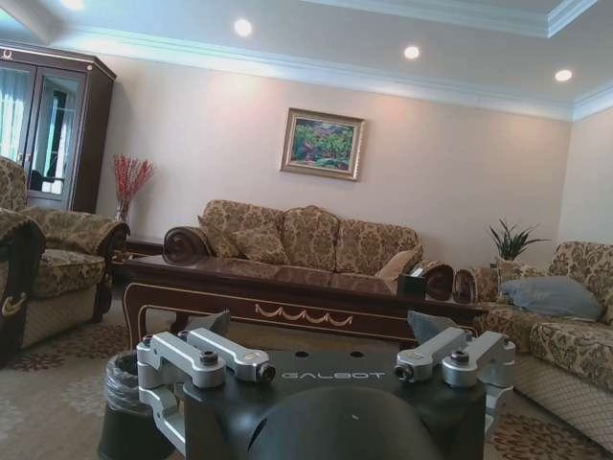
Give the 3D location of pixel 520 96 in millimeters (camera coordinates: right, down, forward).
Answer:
(2289, -1425, 3890)

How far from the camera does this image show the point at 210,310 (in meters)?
1.72

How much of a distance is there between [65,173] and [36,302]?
6.738ft

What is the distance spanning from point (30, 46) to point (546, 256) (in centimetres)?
531.5

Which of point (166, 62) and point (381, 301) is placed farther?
point (166, 62)

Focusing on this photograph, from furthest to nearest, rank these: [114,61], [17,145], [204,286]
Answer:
1. [114,61]
2. [17,145]
3. [204,286]

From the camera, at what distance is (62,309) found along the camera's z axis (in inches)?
76.58

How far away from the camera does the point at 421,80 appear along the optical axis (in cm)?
384.1

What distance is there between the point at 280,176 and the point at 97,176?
1803 millimetres

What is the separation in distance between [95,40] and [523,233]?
4633mm

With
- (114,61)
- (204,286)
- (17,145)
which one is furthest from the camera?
(114,61)

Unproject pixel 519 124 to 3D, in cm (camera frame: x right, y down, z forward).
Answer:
(227.8, -113.3, 389.0)

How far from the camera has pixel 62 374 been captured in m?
1.59

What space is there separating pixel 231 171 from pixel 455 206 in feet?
7.61

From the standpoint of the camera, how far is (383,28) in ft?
10.09

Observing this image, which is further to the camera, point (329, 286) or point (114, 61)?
point (114, 61)

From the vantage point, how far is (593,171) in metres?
3.54

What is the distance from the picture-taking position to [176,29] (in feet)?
11.64

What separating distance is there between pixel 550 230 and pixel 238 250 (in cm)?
320.4

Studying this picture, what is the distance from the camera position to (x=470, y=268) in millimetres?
2632

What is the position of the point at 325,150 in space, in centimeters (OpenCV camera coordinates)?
(23.8, -82.8, 381.7)

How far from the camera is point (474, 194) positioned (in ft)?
12.65

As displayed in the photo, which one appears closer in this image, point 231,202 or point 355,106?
point 231,202
